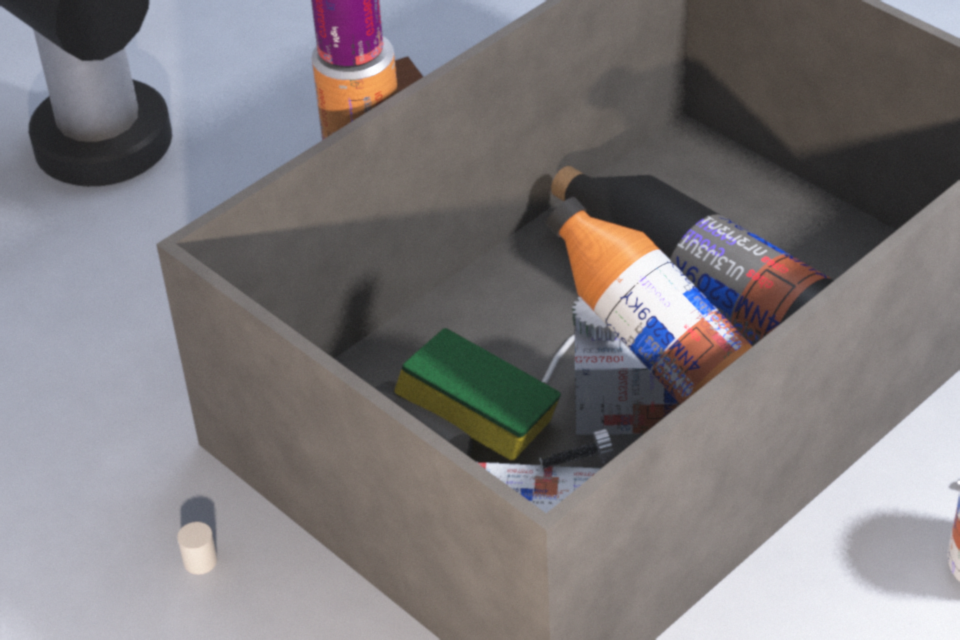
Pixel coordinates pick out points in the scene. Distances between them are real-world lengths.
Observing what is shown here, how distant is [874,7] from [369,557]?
24.35 inches

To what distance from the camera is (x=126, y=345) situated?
5.545ft

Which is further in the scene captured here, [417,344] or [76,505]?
[417,344]

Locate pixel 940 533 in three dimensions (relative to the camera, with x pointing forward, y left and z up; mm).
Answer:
(1503, -352, -163)

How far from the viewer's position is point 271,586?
1.49 meters

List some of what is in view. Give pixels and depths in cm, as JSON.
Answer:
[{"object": "bolt", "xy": [587, 450], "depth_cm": 147.2}, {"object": "sponge", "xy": [478, 392], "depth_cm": 155.1}]

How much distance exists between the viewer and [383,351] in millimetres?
1667

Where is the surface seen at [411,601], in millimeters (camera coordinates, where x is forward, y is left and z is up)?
(1453, 51, -208)

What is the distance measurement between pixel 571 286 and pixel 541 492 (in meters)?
0.30

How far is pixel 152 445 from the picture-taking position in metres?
1.60

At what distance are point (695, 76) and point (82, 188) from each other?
58.5 cm

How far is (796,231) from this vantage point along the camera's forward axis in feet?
5.75

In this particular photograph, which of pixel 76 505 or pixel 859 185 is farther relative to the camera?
pixel 859 185

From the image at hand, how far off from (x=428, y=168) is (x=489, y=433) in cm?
23.8

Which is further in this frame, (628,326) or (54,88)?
(54,88)

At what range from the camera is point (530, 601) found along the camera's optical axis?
4.289 ft

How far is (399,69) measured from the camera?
75.13 inches

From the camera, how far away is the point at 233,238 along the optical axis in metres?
1.49
